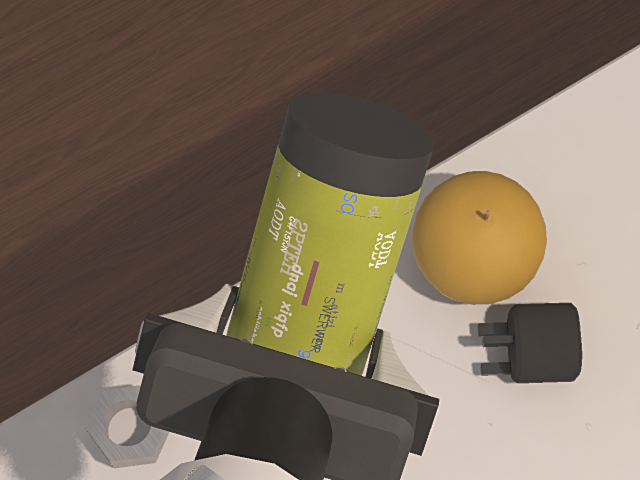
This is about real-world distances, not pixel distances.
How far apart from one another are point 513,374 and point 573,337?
0.04 metres

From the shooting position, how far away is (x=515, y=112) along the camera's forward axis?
5.441 ft

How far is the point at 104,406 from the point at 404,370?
31.7 centimetres

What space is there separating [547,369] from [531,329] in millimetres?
23

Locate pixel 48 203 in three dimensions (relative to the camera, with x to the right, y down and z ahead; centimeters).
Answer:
(-25.9, -3.5, 162.5)

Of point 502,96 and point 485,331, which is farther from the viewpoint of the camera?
point 502,96

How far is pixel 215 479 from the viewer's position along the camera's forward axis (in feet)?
1.42

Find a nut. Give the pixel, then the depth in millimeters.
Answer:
(101, 426), 893 millimeters

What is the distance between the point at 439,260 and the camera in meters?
0.89

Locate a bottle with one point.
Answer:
(331,229)

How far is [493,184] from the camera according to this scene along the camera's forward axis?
893 mm

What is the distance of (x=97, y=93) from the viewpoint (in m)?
1.66

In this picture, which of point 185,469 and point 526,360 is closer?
point 185,469

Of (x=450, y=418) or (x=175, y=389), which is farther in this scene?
(x=450, y=418)

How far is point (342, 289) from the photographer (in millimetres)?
614

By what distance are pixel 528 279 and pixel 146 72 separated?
32.95 inches

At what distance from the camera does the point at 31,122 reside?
1650 mm

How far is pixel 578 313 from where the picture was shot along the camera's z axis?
3.069ft

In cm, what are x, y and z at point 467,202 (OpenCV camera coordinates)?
(7.7, -1.9, 88.6)
